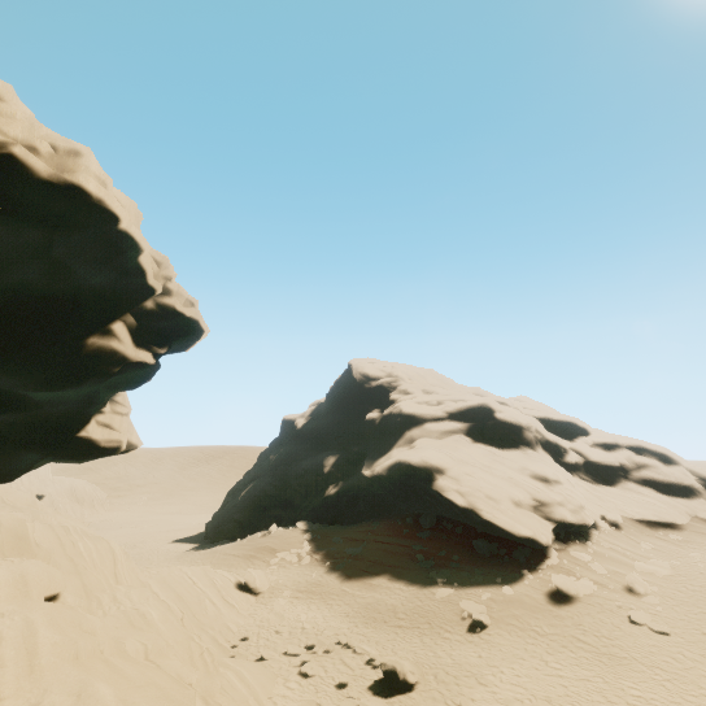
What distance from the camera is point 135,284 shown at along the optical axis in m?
10.7

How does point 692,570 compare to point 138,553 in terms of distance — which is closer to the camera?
point 692,570

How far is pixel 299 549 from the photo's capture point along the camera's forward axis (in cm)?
3191

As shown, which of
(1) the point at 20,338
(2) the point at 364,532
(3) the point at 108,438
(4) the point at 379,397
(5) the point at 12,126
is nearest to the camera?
(5) the point at 12,126

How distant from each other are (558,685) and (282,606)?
14.6 m

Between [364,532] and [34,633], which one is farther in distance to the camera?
[364,532]

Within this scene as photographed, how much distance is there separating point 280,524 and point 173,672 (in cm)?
3442

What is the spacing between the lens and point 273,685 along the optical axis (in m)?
15.2

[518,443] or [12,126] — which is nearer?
[12,126]

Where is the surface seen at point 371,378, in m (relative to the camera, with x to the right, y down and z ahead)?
(2.43, 3.35, 51.97)

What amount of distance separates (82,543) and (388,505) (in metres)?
22.6

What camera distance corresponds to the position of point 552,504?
28000 millimetres

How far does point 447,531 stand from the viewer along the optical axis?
1146 inches

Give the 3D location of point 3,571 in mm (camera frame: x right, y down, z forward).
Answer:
(-7029, 4429, 8271)

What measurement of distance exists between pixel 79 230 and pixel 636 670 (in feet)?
77.2

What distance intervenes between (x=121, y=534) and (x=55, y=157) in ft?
200

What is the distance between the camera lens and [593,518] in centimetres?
2920

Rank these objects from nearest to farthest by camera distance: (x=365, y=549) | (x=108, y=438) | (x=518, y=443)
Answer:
(x=108, y=438) → (x=365, y=549) → (x=518, y=443)

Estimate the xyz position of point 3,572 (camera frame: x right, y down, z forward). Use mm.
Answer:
(-6996, 4434, 8231)

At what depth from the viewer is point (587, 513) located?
28.2 meters

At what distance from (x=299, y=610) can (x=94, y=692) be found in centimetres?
1965

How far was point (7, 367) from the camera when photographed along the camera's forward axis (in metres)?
9.37

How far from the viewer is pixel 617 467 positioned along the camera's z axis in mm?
37173
